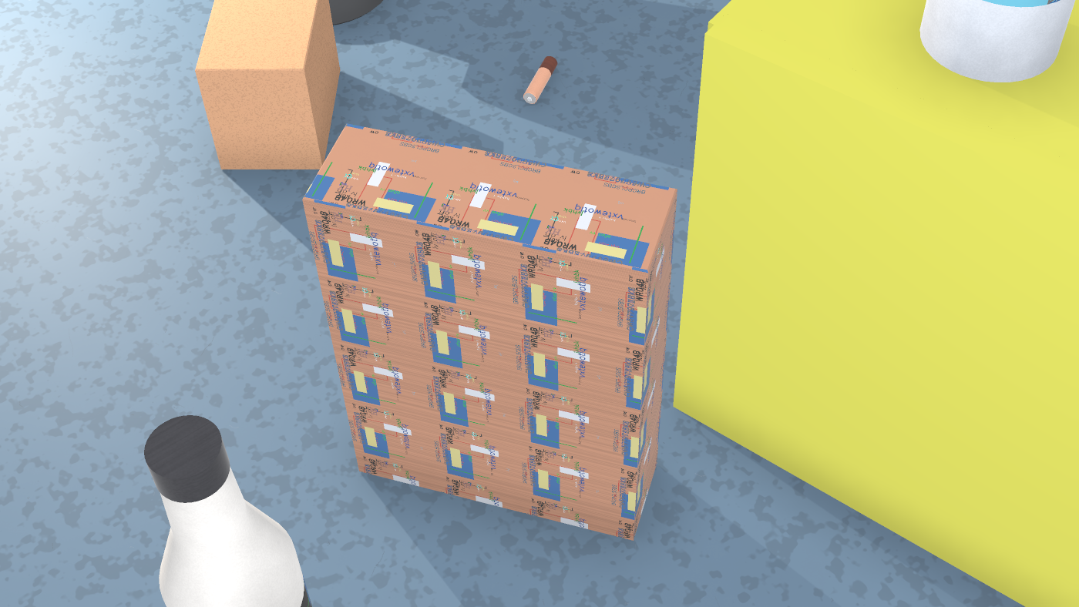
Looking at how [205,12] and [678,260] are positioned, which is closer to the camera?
[678,260]

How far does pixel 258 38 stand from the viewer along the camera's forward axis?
936 mm

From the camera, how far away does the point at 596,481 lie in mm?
749

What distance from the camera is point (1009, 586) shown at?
2.458 ft

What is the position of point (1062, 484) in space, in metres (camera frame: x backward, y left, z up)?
(-0.673, -0.249, -0.086)

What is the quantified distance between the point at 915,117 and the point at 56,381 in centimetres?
54.4

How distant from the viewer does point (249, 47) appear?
93.0 cm

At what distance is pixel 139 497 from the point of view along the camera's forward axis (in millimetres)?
809

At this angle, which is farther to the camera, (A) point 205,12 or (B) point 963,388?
(A) point 205,12

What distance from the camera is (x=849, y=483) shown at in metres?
0.780

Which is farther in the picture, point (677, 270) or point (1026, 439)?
point (677, 270)

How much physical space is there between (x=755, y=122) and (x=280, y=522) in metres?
0.354

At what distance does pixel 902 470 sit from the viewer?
2.437 ft

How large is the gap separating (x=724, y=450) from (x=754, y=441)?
1.9 centimetres

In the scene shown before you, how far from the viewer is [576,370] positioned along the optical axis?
26.85 inches

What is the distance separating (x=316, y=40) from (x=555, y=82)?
18.3cm

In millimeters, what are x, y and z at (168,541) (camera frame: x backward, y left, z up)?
(-595, 157, -101)
